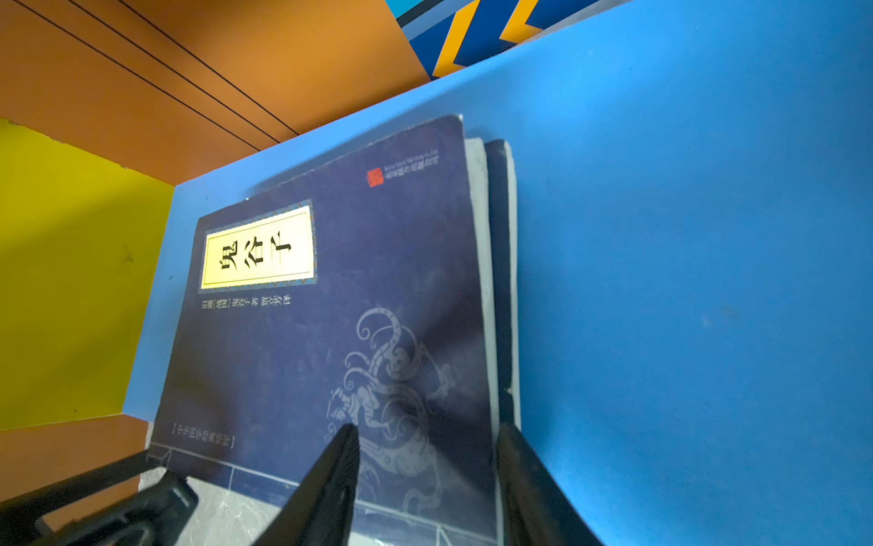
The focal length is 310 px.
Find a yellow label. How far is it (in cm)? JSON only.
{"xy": [265, 251], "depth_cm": 15.7}
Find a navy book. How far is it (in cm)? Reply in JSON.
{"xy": [338, 317], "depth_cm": 12.7}
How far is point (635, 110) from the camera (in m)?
0.12
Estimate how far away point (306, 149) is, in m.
0.23
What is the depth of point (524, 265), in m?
0.13
